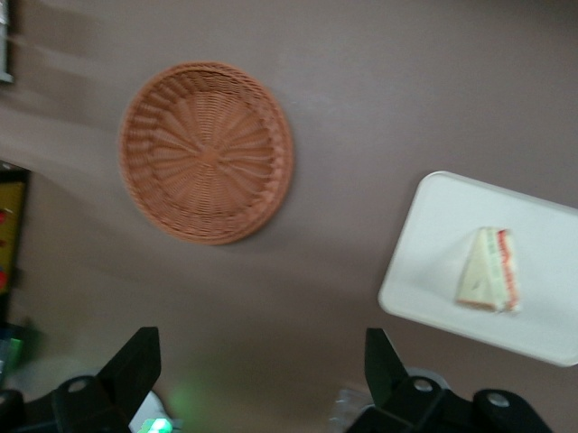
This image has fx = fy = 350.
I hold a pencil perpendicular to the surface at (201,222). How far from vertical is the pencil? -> 42 degrees.
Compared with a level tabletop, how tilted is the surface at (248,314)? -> 0 degrees.
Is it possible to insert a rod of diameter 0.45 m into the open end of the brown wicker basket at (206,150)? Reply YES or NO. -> NO.
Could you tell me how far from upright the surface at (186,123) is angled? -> 88 degrees.
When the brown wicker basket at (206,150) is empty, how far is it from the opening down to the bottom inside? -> 0.04 m.
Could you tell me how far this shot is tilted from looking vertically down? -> 11 degrees.
